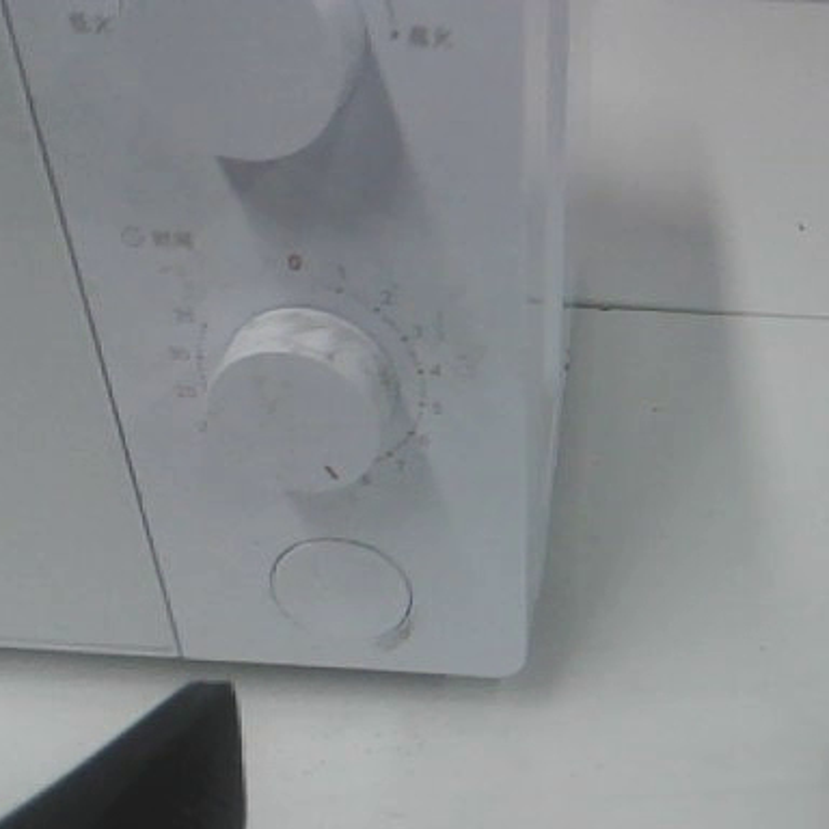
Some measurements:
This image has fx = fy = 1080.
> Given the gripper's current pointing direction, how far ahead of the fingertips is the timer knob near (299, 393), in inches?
Looks like 4.3 inches.
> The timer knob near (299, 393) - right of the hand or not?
nope
